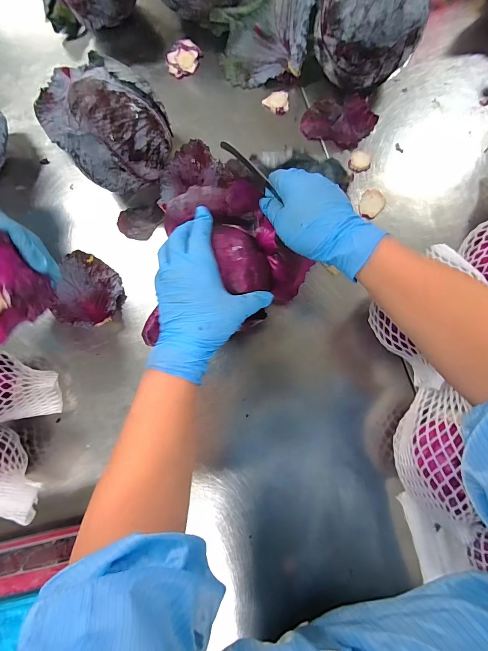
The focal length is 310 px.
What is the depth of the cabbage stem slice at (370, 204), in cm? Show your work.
Opposite edges: (371, 189), (371, 220)
Actual span ≈ 4.7 cm
Apparent span = 220 - 189 = 31 px
Depth = focal length × actual span / apparent span = 310 × 4.7 / 31 = 47.0 cm
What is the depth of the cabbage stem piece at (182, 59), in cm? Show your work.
Opposite edges: (196, 45), (171, 74)
Actual span ≈ 6.6 cm
Apparent span = √((196 - 171)² + (74 - 45)²) = 38 px
Depth = focal length × actual span / apparent span = 310 × 6.6 / 38 = 53.8 cm
